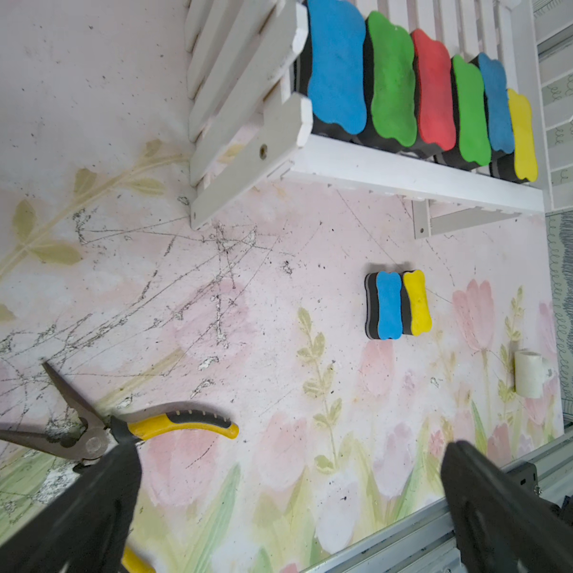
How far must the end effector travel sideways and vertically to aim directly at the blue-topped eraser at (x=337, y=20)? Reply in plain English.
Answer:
Correction is 2.4 cm right and 12.5 cm up.
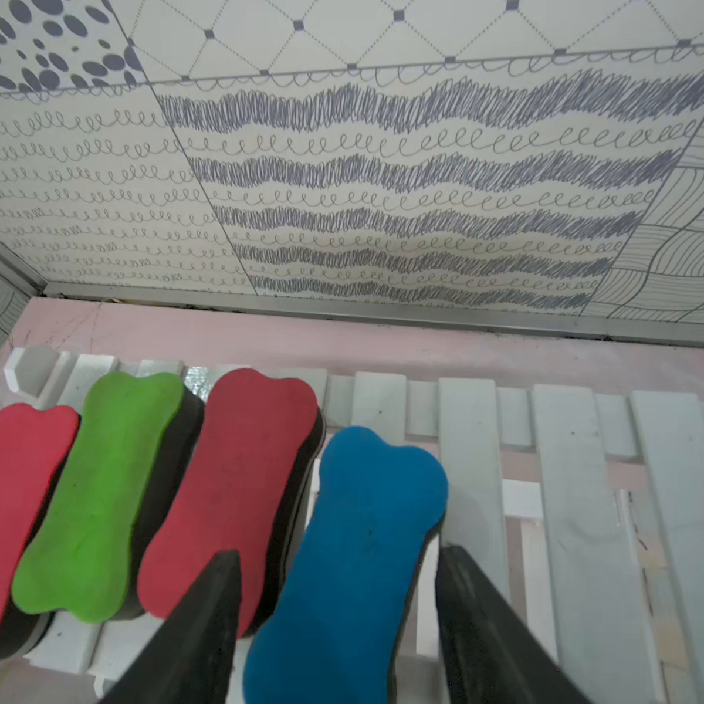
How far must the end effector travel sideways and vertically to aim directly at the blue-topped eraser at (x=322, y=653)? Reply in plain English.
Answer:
Correction is 0.3 cm left and 1.6 cm down.
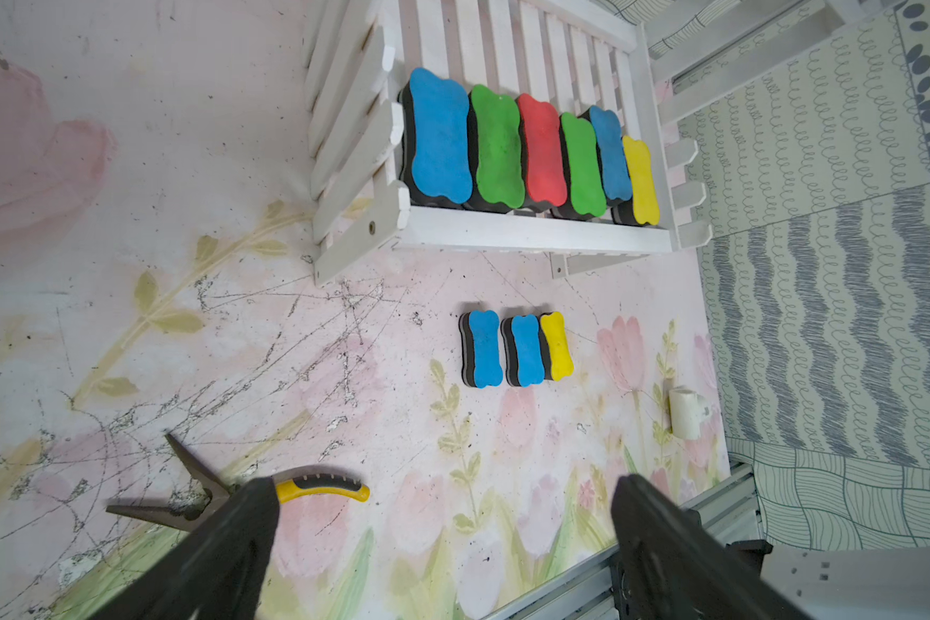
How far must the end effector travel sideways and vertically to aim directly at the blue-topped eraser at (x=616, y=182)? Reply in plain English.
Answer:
Correction is 13.3 cm right and 3.6 cm up.
